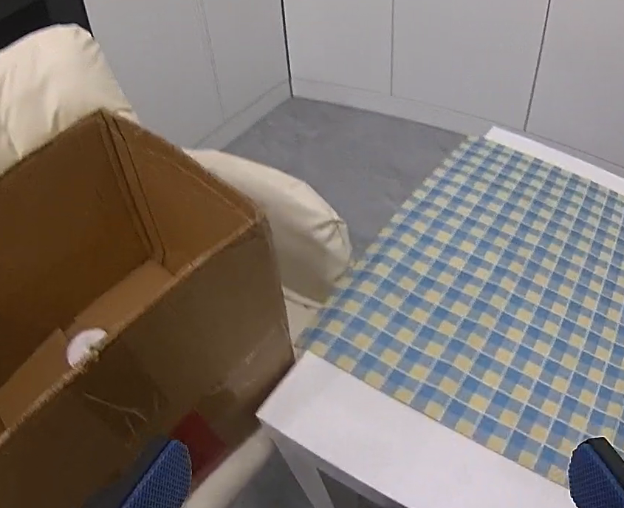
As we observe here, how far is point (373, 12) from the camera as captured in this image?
1317 mm

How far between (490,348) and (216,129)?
1360 mm

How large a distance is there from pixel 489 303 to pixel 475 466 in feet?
0.537

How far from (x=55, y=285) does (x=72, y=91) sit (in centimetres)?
26.8

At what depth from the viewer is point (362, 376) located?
0.378 metres

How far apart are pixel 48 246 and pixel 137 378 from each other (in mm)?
273

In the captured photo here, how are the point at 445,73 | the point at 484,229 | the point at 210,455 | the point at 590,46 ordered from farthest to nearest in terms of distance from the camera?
the point at 445,73 → the point at 590,46 → the point at 484,229 → the point at 210,455

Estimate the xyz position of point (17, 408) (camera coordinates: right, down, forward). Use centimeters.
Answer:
(-34.4, 16.1, 42.2)

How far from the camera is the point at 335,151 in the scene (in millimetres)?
1439

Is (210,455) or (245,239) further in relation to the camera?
(210,455)

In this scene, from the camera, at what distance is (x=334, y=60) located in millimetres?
1533

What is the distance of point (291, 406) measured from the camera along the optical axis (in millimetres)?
366

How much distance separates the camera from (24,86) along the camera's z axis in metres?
0.516

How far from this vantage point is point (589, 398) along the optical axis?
13.22 inches

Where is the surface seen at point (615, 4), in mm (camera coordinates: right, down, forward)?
(751, -688, 870)

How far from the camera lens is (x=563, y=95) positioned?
1148mm

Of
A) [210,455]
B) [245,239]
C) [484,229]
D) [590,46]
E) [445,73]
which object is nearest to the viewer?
[245,239]

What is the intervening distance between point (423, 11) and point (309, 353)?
3.990 ft

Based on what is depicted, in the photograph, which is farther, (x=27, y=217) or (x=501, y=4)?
(x=501, y=4)

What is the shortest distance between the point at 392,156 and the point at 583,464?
1380mm

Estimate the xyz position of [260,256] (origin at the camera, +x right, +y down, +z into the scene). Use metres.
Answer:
(-0.034, 0.002, 0.298)

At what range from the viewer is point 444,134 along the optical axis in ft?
4.845

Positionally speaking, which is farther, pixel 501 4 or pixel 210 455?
pixel 501 4
